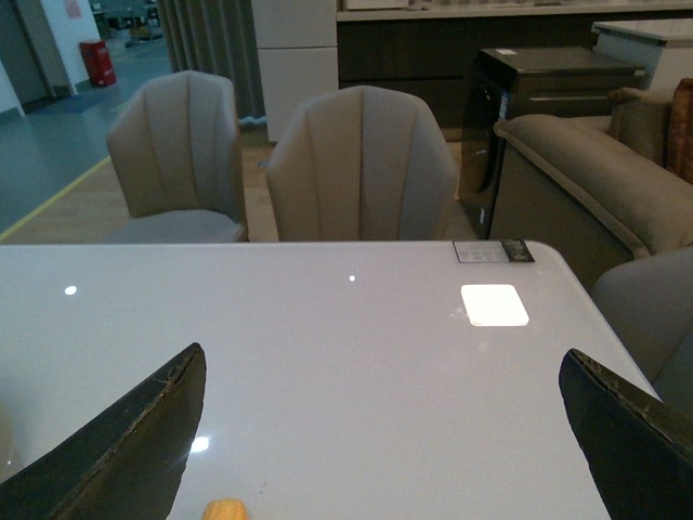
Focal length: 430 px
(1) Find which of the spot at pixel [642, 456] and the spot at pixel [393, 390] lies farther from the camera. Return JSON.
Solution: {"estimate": "spot at pixel [393, 390]"}
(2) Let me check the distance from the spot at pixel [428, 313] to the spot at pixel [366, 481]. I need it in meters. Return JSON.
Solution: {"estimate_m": 0.294}
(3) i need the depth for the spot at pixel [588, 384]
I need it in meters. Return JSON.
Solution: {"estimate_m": 0.089}
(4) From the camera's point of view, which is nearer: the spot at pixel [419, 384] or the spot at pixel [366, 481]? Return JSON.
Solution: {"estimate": "spot at pixel [366, 481]"}
